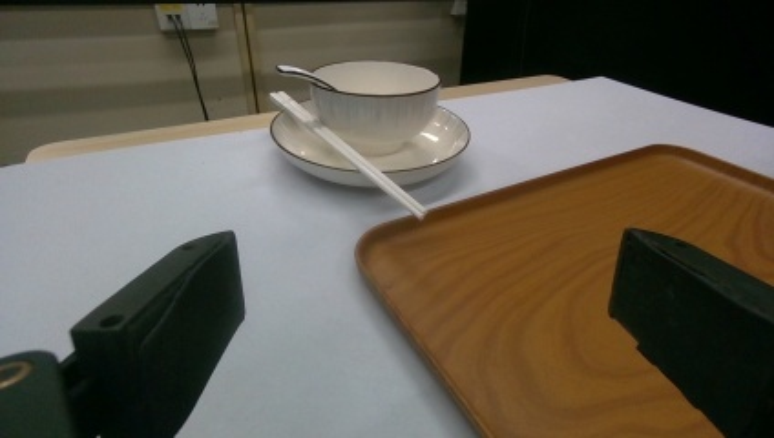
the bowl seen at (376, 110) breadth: 4.0 inches
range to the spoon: 12.2 inches
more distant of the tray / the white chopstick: The white chopstick
